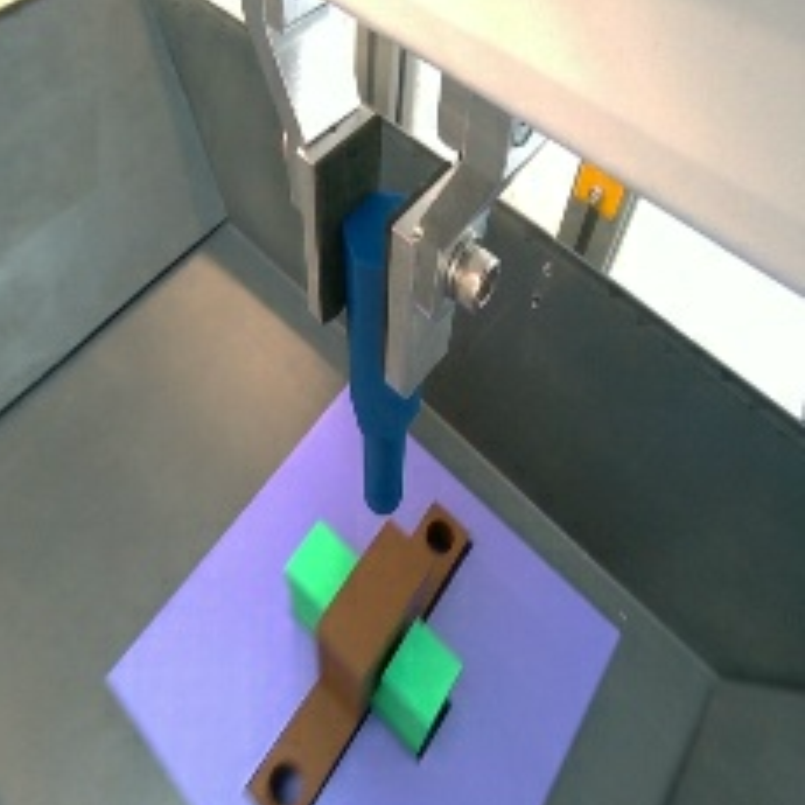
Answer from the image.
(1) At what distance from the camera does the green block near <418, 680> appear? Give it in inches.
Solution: 11.1 inches
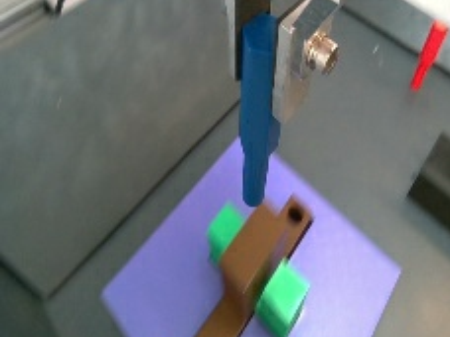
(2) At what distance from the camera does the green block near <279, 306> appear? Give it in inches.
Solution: 10.5 inches
